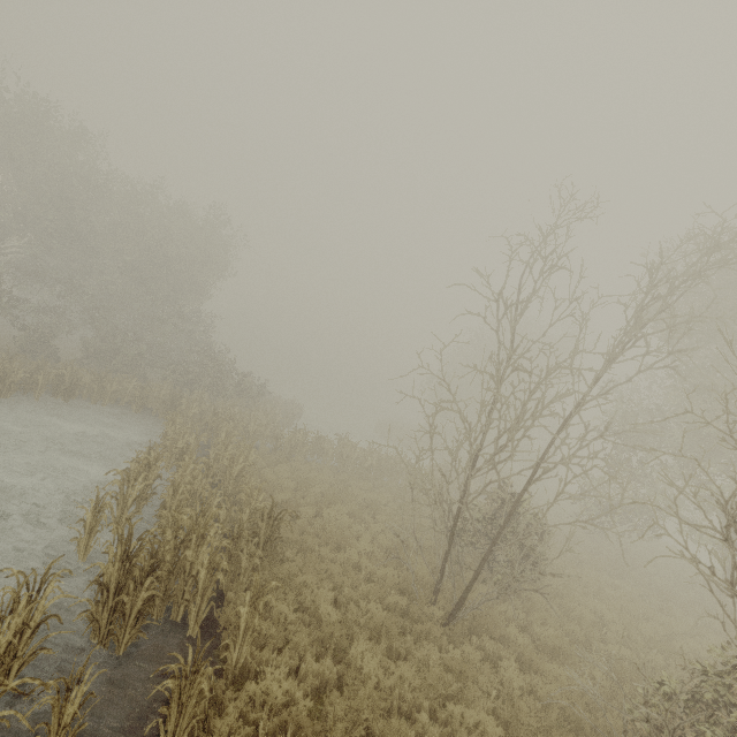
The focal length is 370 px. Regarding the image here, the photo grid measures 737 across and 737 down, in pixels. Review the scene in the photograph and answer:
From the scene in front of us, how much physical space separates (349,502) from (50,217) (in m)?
26.0

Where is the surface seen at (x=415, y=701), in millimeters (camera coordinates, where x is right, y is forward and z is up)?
(778, 6148, -5562)

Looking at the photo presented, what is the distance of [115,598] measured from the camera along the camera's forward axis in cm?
579

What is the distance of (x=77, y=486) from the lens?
34.9 ft

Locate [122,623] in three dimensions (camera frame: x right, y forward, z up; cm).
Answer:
(-383, 573, -397)

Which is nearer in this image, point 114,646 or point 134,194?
point 114,646

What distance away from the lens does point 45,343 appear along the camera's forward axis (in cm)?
2416

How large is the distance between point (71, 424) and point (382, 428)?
30734mm

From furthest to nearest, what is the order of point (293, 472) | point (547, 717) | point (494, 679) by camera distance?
point (293, 472) > point (494, 679) > point (547, 717)

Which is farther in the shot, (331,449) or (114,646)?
(331,449)

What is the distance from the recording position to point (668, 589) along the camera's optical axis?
16250mm

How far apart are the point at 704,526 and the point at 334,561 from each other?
817 centimetres

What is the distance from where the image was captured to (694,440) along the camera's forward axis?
17.3 m

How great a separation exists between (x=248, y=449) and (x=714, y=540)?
20455 millimetres

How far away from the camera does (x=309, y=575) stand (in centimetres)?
837

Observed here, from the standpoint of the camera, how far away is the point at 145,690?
208 inches

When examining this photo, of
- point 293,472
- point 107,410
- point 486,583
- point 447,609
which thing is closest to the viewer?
point 447,609

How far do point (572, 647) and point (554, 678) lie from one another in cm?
170

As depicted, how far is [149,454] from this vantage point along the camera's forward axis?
12.1 meters

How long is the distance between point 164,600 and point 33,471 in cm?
743

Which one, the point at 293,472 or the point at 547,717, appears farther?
the point at 293,472

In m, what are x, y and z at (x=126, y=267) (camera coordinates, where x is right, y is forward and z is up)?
(-17.76, 27.00, 7.38)

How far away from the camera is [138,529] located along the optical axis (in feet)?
30.7
